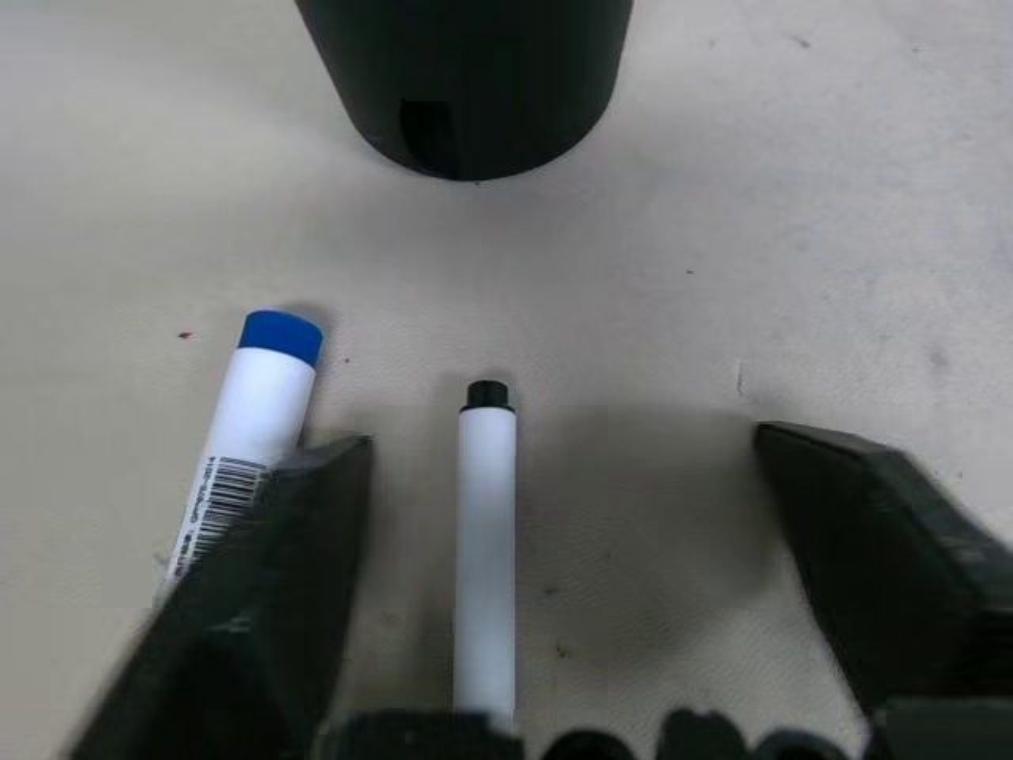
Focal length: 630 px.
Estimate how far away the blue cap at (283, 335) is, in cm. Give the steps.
Real size: about 1.3 cm
Edges: (243, 324), (320, 346)
Apparent size = sqrt((320 - 243)^2 + (346 - 324)^2) = 80 px
Depth = focal length * real size / apparent size = 630 * 1.3 / 80 = 10.2 cm
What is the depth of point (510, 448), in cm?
10.2
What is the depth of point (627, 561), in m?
0.10
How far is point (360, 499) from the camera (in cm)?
9.6
